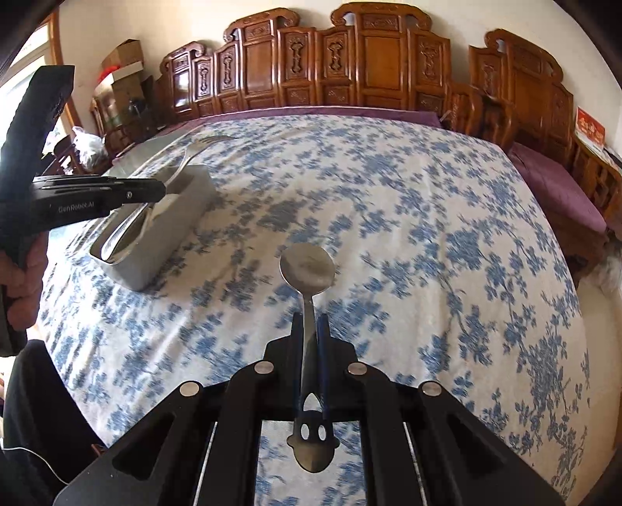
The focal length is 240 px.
distance camera to the point at <318, 326> ... 4.3 in
the point at <135, 315> distance from viewpoint ... 8.7 in
the point at <210, 382> observed depth ... 6.8 in
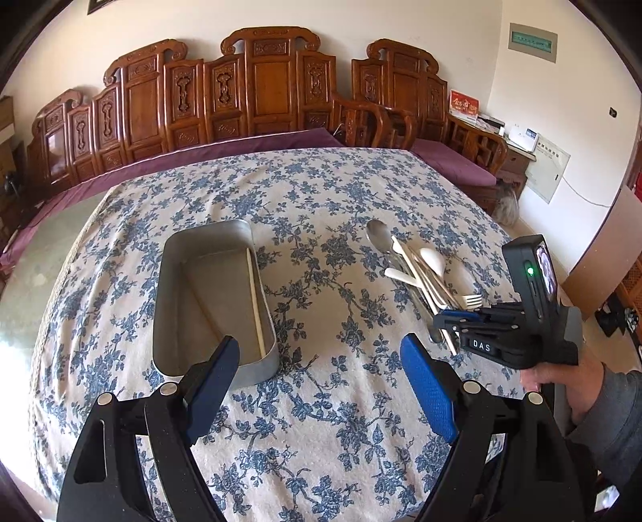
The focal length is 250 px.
distance camera to the point at <386, 333> ... 11.0 in
the point at <407, 238> distance from viewpoint ... 16.0 in
the point at <415, 406> observed depth ... 8.6 in
